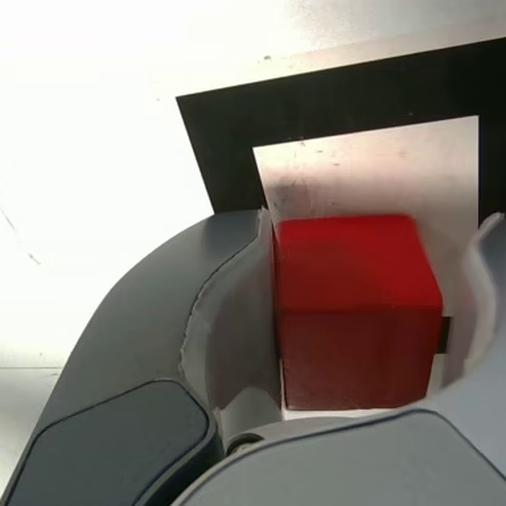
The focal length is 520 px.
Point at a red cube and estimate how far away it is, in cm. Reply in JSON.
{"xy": [357, 288], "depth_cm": 12.8}
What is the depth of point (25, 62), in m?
0.15
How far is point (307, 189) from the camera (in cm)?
15.5
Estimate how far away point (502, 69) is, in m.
0.12
